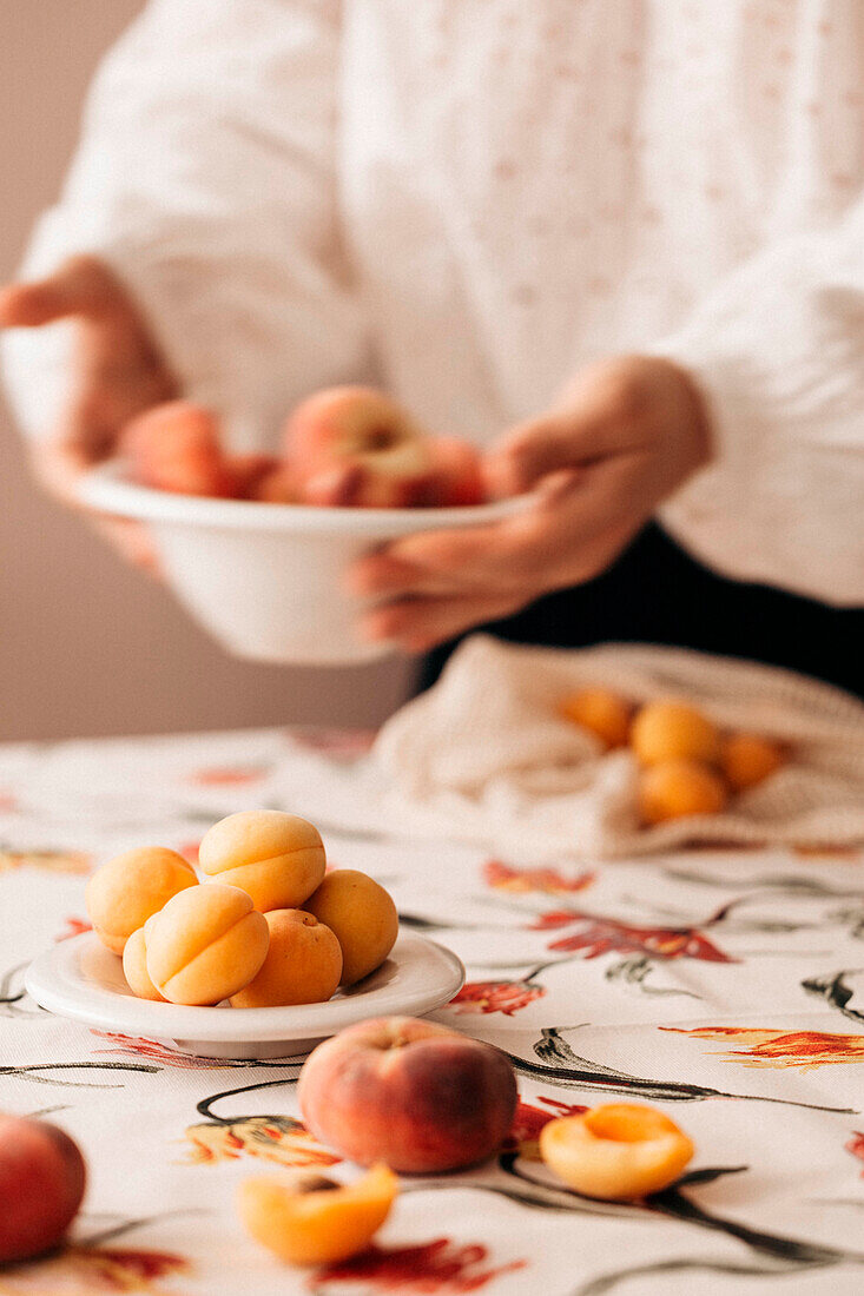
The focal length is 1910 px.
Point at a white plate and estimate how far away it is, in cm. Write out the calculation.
Location: (236, 1029)
Opposite edges: (38, 1002), (450, 998)
Size in pixels = √((450 − 38)² + (1002 − 998)²) = 412 px
Physical size ≈ 15.0 cm
Depth = focal length × physical size ÷ size in pixels = 1910 × 15.0 ÷ 412 = 69.5 cm
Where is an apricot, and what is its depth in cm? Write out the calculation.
Location: (317, 1215)
Opposite edges: (242, 1220), (389, 1208)
Size in pixels = √((389 − 242)² + (1220 − 1208)²) = 147 px
Physical size ≈ 4.5 cm
Depth = focal length × physical size ÷ size in pixels = 1910 × 4.5 ÷ 147 = 58.5 cm
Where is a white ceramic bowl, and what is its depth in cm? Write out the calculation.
Location: (270, 562)
Opposite edges: (83, 501), (512, 513)
Size in pixels = √((512 − 83)² + (513 − 501)²) = 429 px
Physical size ≈ 21.2 cm
Depth = focal length × physical size ÷ size in pixels = 1910 × 21.2 ÷ 429 = 94.4 cm
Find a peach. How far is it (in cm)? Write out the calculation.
Location: (409, 1096)
Opposite edges: (299, 1085), (515, 1105)
Size in pixels = √((515 − 299)² + (1105 − 1085)²) = 217 px
Physical size ≈ 7.1 cm
Depth = focal length × physical size ÷ size in pixels = 1910 × 7.1 ÷ 217 = 62.5 cm
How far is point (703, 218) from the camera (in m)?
1.220
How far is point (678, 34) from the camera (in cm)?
121.5
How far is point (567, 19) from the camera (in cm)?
124.9
